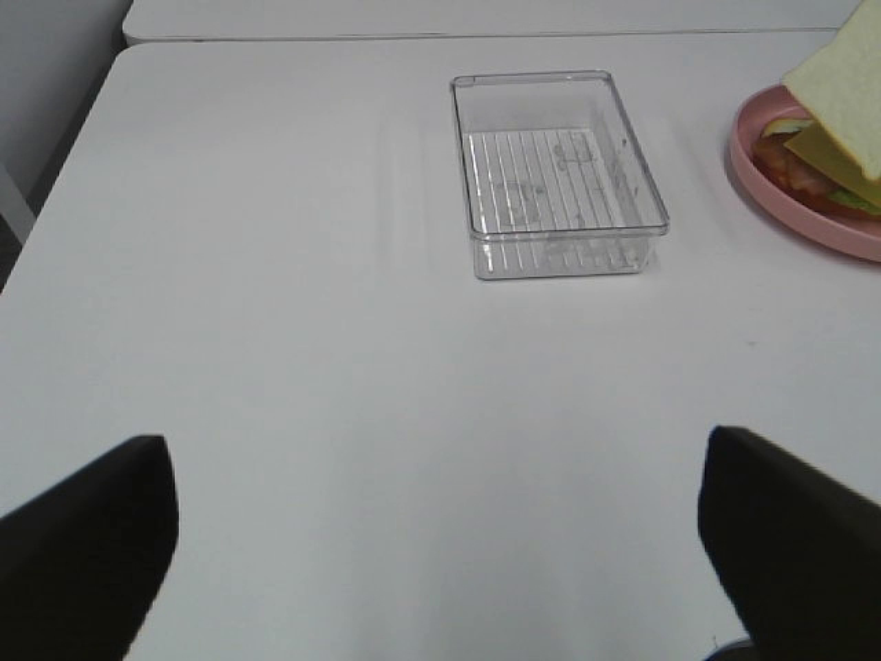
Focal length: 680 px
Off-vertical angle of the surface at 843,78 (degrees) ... 38
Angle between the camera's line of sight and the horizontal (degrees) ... 52
